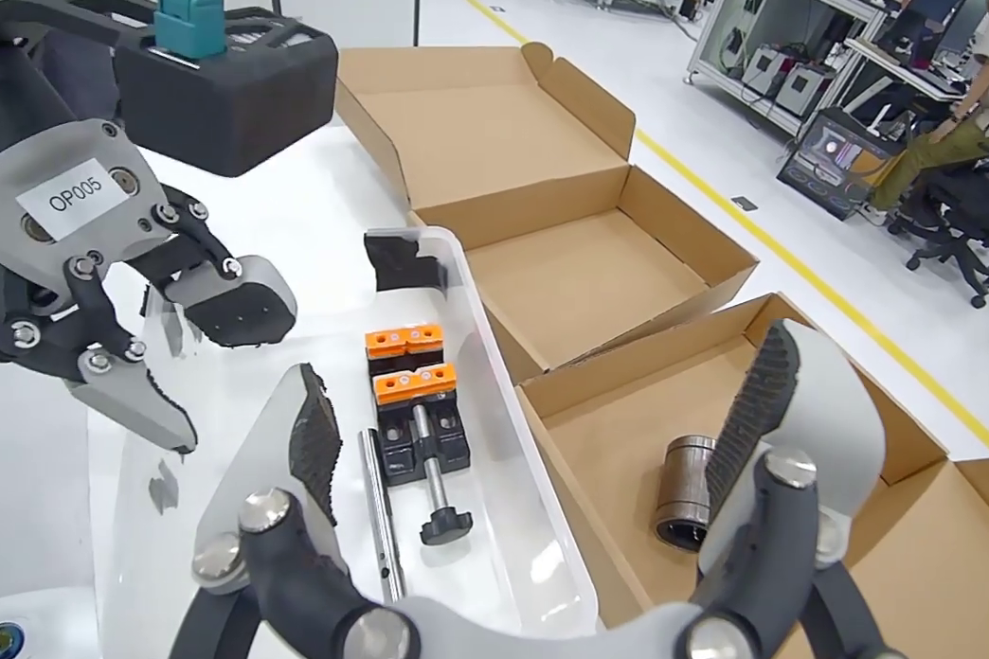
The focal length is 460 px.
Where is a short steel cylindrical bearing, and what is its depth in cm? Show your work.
Location: (684, 489)
Endpoints: (675, 547), (695, 434)
Size in the image = sqrt((695 - 675)^2 + (547 - 434)^2) = 115 px
Real size ≈ 8.4 cm
Distance from the camera = focal length * real size / size in the image = 460 * 8.4 / 115 = 33.6 cm
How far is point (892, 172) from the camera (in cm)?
235.7
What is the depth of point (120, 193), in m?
0.175
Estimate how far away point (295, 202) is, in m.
0.494
